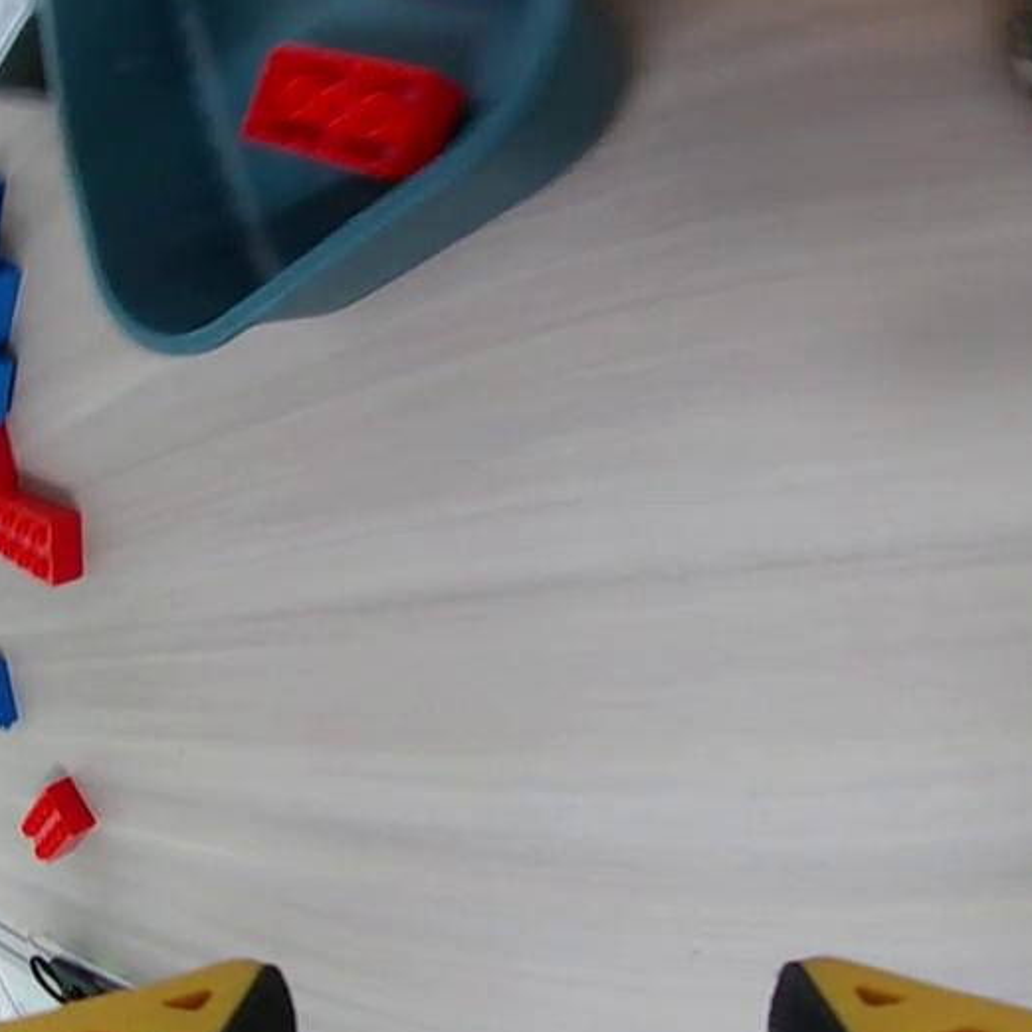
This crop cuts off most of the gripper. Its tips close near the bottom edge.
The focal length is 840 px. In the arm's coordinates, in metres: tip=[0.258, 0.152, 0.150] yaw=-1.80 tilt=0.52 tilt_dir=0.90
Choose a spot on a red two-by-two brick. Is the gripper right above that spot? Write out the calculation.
Red two-by-two brick: pixel (365, 115)
Spot straight below the gripper: (798, 658)
Error right in the picture ≈ -0.112 m
Error up in the picture ≈ 0.146 m
Picture right, in the arm's axes = (cos(yaw), sin(yaw)) = (cos(-1.80), sin(-1.80)) = (-0.227, -0.974)
Picture up, in the arm's axes = (-sin(yaw), cos(yaw)) = (0.974, -0.227)
Move = error right · picture right + error up · picture up = -0.112 · (-0.227, -0.974) + 0.146 · (0.974, -0.227) = (0.168, 0.076) m
Target = tip + move = (0.258, 0.152) + (0.168, 0.076) = (0.426, 0.228) m
Distance to move = √(0.168² + 0.076²) = 0.184 m
Lined up (within 0.02 m)? 0.184 ≥ 0.02, so no
